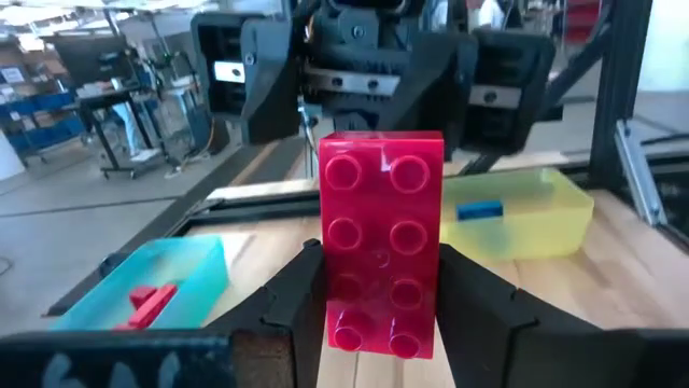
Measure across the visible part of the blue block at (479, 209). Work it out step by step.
True size ≈ 6.1 cm
Opposite edges: (457, 212), (502, 207)
Size in pixels = sqrt((502 - 457)^2 + (212 - 207)^2) = 45 px
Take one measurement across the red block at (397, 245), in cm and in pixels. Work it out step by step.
True size ≈ 3.1 cm
Opposite edges: (323, 245), (438, 245)
Size in pixels = 438 - 323 = 115 px
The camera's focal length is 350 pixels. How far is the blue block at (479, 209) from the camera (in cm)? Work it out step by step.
Distance from the camera = focal length * true size / size in pixels = 350 * 6.1 / 45 = 47.4 cm
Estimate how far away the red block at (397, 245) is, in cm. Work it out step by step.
Distance from the camera = focal length * true size / size in pixels = 350 * 3.1 / 115 = 9.4 cm
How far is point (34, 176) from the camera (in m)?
4.34
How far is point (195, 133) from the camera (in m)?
3.83
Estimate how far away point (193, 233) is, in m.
0.65
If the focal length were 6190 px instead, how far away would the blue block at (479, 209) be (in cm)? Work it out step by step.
Distance from the camera = focal length * true size / size in pixels = 6190 * 6.1 / 45 = 839.1 cm
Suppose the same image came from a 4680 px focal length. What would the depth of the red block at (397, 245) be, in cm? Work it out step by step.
Distance from the camera = focal length * true size / size in pixels = 4680 * 3.1 / 115 = 126.2 cm
